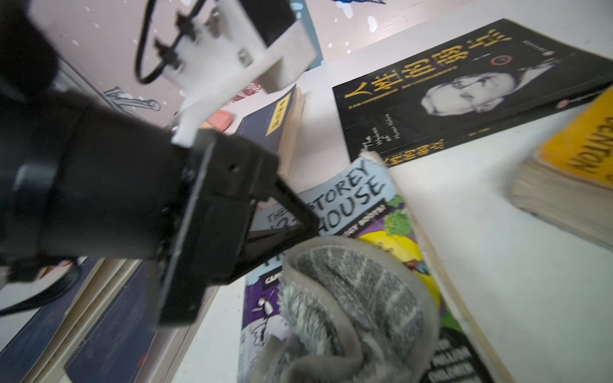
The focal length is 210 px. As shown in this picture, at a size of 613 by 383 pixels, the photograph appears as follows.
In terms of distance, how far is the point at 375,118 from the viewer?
210 mm

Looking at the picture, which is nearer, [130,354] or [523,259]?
[523,259]

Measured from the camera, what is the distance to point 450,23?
0.269 metres

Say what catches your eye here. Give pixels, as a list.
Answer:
- grey striped cloth (348, 291)

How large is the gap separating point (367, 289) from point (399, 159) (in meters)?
0.112

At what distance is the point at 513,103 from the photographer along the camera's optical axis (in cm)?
15.5

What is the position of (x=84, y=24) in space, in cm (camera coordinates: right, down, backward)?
(-46.4, -35.4, -45.4)

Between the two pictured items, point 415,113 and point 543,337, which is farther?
point 415,113

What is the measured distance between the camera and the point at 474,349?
7.9cm

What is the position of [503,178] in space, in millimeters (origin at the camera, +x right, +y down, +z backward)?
(116, -14, -124)

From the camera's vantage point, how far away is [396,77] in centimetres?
23.6

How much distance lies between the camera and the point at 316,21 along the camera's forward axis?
1.213 feet

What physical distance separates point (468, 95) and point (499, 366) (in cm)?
18.3

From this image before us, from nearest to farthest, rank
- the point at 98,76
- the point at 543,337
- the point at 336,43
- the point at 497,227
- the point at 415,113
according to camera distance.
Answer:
the point at 543,337 → the point at 497,227 → the point at 415,113 → the point at 336,43 → the point at 98,76

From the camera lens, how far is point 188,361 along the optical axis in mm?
147

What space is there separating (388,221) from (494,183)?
6.8cm

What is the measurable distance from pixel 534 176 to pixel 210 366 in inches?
8.14

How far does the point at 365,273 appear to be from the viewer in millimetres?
97
